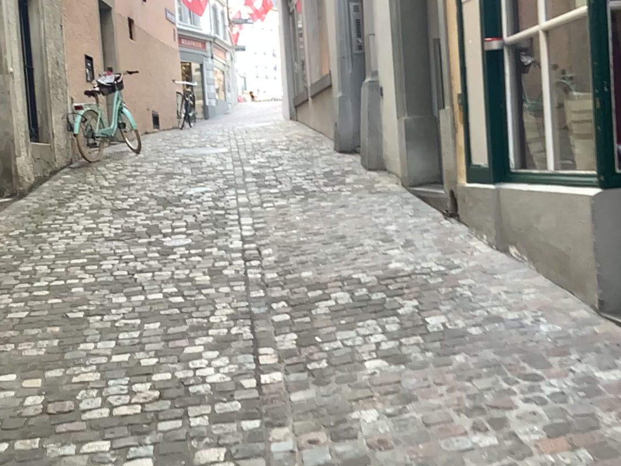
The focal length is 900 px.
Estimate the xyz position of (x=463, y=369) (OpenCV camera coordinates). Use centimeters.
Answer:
(58, 52, 341)

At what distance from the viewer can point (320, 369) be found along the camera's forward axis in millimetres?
3590

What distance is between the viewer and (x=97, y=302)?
4809 millimetres

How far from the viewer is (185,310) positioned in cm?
455

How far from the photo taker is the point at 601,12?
383 cm

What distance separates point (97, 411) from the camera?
11.1ft

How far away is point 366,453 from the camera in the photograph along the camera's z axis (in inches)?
111

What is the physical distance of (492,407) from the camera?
10.0ft

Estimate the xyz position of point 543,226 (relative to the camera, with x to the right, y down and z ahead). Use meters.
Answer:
(1.18, -0.03, 4.49)

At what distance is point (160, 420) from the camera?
3251 millimetres

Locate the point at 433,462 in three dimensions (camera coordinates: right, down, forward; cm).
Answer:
(37, 69, 272)

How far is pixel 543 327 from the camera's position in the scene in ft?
12.3
